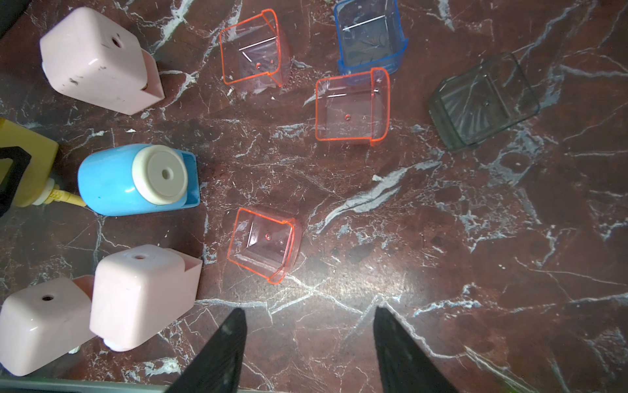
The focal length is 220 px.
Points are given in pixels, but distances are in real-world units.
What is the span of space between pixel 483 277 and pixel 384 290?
84 millimetres

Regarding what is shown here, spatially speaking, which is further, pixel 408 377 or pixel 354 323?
pixel 354 323

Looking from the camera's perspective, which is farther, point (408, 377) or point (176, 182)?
point (176, 182)

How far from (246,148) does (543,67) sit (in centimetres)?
27.3

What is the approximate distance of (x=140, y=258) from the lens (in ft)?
0.65

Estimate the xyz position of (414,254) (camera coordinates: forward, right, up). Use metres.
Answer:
(0.204, 0.099, -0.053)

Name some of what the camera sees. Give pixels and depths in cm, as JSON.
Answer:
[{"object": "orange tray", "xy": [263, 245], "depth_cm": 23.8}, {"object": "bench", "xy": [476, 238], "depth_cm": 19.3}]

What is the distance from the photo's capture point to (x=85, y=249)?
297mm

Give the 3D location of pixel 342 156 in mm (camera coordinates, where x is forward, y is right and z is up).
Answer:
(219, 33, 34)

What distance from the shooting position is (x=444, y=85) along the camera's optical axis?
0.573ft

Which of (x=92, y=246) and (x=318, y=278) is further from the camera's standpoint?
(x=92, y=246)

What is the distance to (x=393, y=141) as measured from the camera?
20.8 centimetres

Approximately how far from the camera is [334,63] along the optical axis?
0.22 m

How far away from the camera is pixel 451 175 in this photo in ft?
0.65

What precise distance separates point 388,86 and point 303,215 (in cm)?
13.4

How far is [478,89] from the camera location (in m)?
0.19

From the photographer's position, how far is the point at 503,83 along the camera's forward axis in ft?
0.61

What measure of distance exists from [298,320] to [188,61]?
0.979ft
